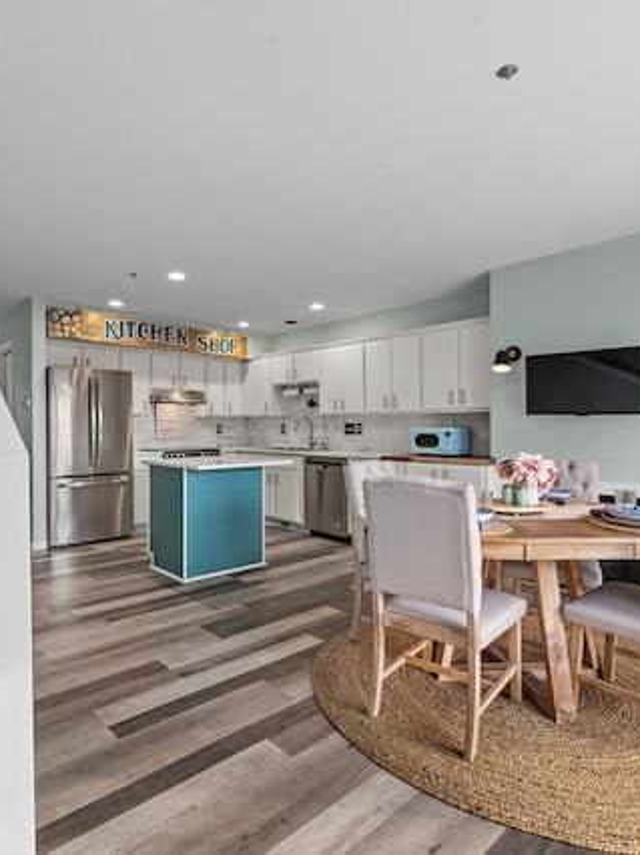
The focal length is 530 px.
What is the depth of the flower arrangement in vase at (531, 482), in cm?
279.5
